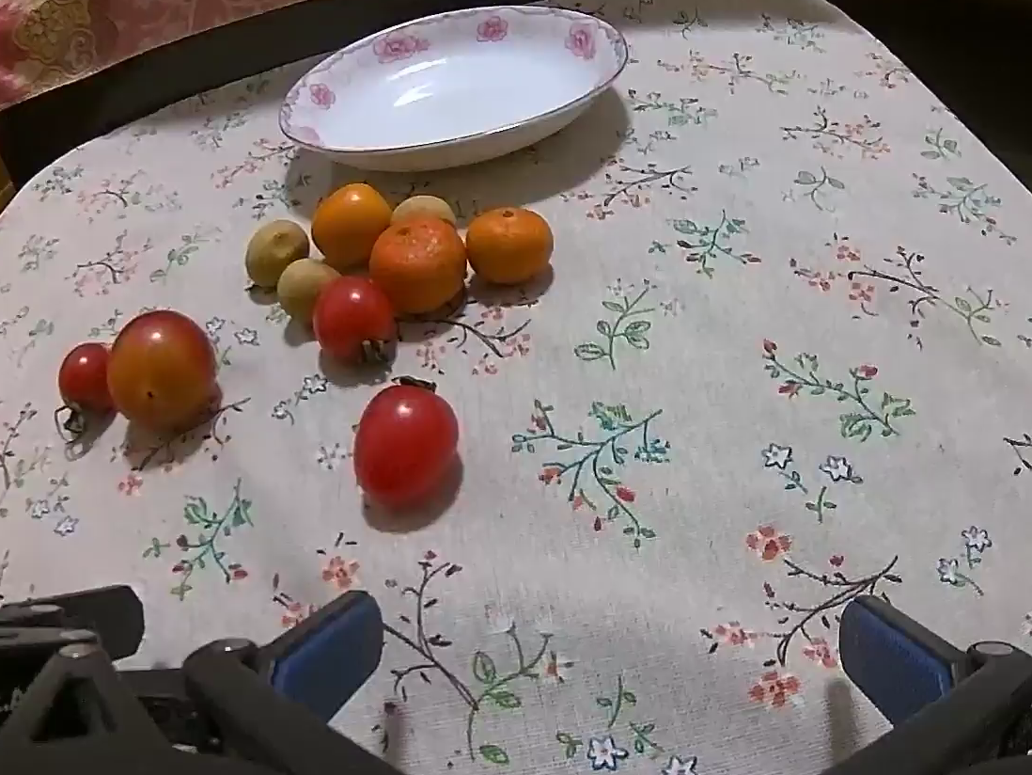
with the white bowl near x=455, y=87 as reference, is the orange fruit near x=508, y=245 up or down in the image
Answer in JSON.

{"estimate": "down"}

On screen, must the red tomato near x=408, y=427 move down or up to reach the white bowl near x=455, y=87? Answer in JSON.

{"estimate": "up"}

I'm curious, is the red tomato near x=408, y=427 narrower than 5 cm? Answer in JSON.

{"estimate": true}

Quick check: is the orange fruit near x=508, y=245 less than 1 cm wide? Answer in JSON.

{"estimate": false}

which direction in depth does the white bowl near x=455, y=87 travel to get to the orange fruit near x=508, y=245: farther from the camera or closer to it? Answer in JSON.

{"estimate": "closer"}

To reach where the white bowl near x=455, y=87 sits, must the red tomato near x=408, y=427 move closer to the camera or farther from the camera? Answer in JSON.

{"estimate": "farther"}

